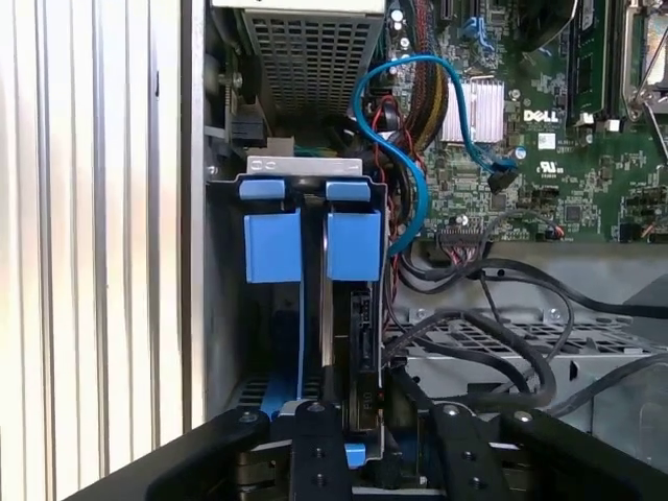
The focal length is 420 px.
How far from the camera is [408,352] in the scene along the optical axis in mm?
228

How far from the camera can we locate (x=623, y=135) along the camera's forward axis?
0.306 metres

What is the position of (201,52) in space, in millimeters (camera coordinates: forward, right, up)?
(142, -45, 70)

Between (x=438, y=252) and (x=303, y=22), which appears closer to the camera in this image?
(x=303, y=22)

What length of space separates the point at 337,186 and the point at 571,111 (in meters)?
0.236

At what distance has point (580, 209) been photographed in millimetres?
308

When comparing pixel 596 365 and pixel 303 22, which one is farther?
pixel 596 365

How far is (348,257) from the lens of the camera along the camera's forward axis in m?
0.160

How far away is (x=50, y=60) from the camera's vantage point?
293 mm

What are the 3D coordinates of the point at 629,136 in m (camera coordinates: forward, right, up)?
(0.307, 0.223, 0.090)

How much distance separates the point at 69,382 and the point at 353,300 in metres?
0.255

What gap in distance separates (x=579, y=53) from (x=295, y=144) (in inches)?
8.32

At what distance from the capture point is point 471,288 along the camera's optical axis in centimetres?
31.4

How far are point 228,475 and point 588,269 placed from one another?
0.322m

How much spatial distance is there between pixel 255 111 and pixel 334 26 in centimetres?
5.4

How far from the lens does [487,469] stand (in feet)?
0.258

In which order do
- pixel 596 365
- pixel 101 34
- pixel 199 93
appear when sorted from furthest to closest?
1. pixel 101 34
2. pixel 596 365
3. pixel 199 93

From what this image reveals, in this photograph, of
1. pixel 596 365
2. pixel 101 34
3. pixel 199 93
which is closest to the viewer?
pixel 199 93

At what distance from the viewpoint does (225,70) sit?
171 mm

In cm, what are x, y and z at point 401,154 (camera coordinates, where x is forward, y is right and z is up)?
(19.7, 3.2, 4.8)

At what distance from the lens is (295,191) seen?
167mm

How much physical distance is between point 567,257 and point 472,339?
0.127m

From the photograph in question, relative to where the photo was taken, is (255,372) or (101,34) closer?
(255,372)
